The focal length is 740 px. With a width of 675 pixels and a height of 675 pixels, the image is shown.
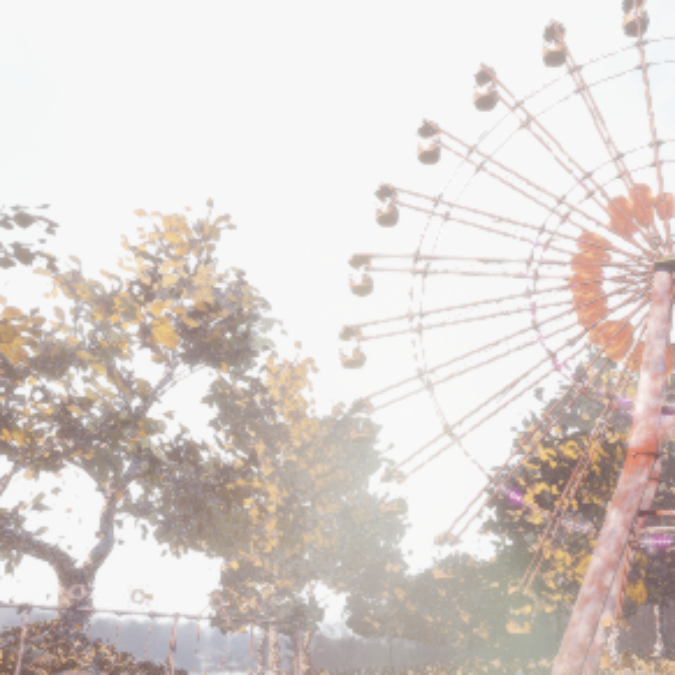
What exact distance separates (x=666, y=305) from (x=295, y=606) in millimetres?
46336

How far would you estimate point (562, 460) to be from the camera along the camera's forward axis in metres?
54.5

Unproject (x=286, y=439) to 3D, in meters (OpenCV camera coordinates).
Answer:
(-4.45, 10.10, 69.92)

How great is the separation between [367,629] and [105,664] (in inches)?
1267

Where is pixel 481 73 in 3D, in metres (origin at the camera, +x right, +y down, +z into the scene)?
(10.73, -18.29, 56.31)

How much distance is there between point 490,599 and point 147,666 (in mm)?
27782

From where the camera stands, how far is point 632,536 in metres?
39.5

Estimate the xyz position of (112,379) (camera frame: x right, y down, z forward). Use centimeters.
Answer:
(-1154, 264, 4085)

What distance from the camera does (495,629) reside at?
57.0 metres

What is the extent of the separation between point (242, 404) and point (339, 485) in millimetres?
12811

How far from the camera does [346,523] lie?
68.4m

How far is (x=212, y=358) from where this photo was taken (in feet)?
182

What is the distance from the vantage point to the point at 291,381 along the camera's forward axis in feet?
252

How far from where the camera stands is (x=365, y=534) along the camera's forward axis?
240ft

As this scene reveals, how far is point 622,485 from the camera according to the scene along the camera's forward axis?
36.6 m

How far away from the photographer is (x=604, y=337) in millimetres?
43400
